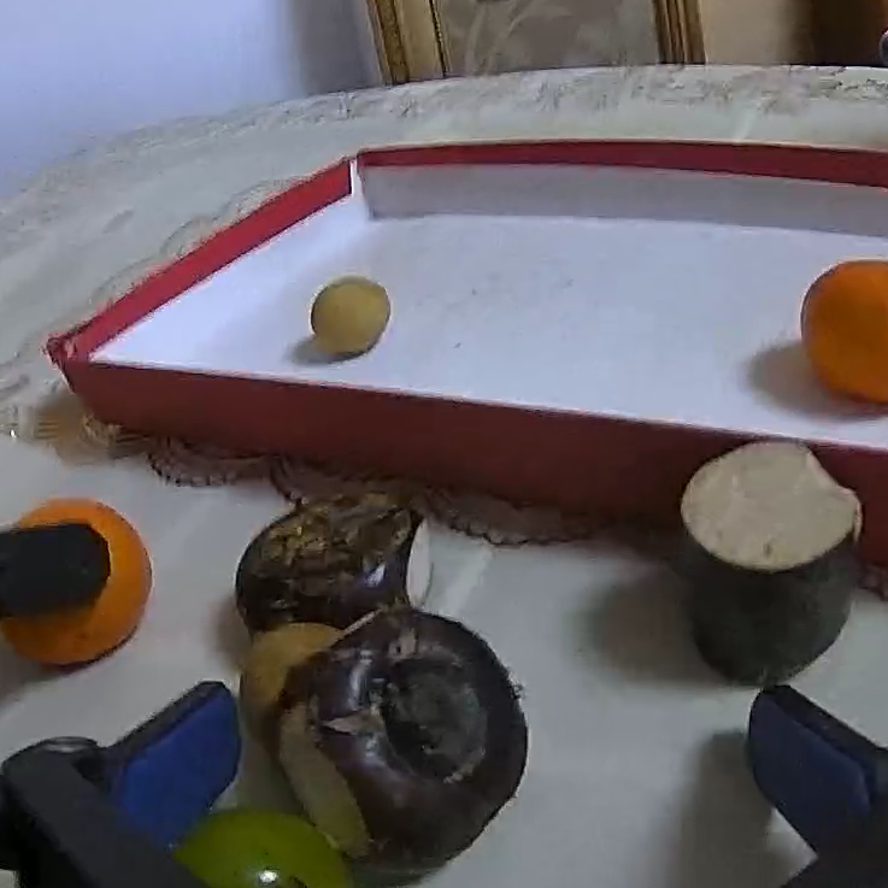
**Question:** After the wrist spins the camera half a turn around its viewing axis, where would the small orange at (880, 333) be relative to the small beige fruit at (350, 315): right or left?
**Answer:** left

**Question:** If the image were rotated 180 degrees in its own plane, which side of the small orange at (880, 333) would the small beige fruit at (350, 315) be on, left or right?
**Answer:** right

